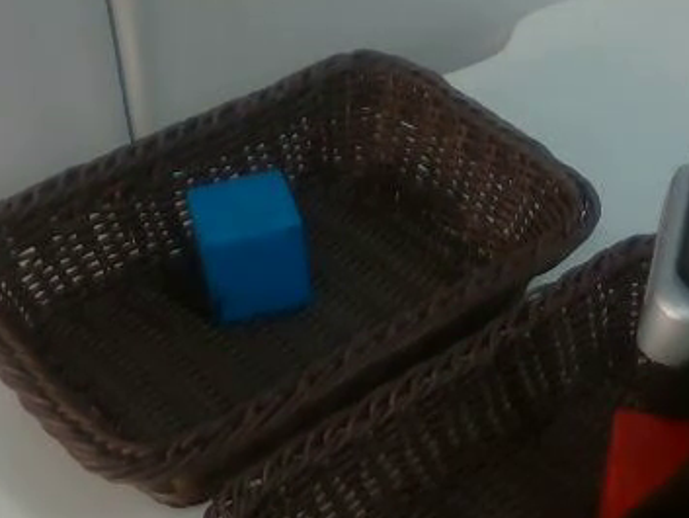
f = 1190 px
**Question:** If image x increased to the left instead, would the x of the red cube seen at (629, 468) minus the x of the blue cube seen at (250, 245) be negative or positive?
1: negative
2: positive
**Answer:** 1

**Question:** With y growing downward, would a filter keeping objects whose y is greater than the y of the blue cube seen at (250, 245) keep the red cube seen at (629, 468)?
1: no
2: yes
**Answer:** 2

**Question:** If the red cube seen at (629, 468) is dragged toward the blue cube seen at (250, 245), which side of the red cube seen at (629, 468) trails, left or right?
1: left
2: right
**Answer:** 2

